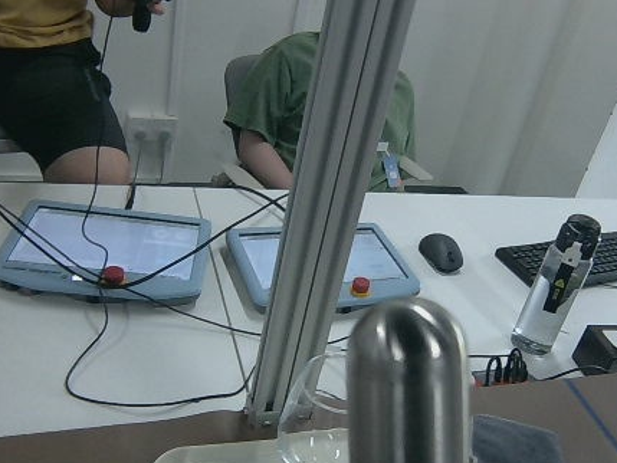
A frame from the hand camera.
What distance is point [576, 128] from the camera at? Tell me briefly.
Roughly 2.28 m.

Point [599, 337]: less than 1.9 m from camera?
Yes.

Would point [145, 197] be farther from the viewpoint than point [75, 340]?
Yes.

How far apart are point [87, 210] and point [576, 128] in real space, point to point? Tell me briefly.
About 1.76 m, straight-line.

